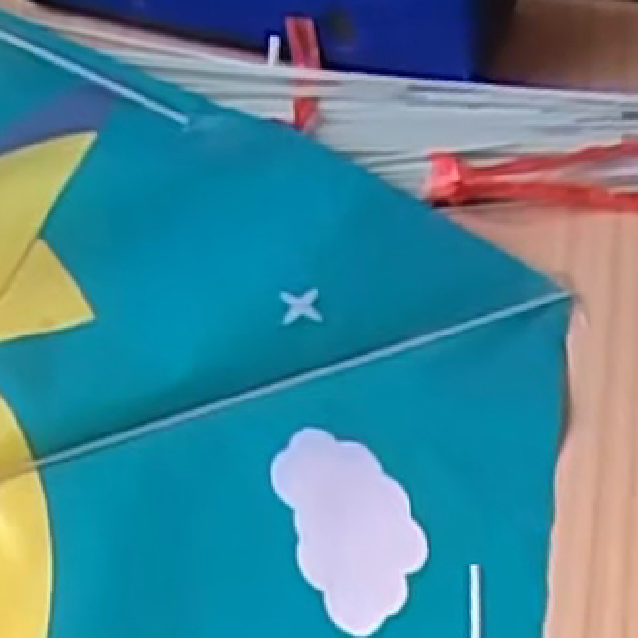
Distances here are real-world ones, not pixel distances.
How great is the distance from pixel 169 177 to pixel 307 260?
0.227ft

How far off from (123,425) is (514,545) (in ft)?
0.430

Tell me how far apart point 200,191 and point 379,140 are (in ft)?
0.237

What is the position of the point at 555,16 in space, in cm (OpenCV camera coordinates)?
(10.4, -13.3, 59.7)

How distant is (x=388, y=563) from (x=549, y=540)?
50mm

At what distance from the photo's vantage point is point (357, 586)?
1.337 feet

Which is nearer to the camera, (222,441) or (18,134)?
(222,441)

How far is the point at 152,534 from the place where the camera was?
427mm

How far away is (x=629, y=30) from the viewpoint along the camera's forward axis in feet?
1.963

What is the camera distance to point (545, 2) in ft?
1.976

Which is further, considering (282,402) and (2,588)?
(282,402)

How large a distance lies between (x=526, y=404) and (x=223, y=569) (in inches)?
4.52

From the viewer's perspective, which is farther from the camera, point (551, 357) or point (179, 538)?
point (551, 357)

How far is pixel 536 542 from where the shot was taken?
16.50 inches

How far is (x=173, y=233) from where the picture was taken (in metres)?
0.498

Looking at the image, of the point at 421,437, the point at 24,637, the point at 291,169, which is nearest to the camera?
the point at 24,637

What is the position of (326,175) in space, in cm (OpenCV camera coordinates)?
(0.3, -5.3, 51.1)

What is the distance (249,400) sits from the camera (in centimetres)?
45.4

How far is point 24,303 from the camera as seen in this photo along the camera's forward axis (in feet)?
1.574

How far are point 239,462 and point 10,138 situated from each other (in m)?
0.172

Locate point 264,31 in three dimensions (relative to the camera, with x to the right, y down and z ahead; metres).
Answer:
(-0.022, -0.118, 0.571)

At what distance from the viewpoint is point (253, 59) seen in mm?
574

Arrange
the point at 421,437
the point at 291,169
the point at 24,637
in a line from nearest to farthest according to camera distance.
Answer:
1. the point at 24,637
2. the point at 421,437
3. the point at 291,169
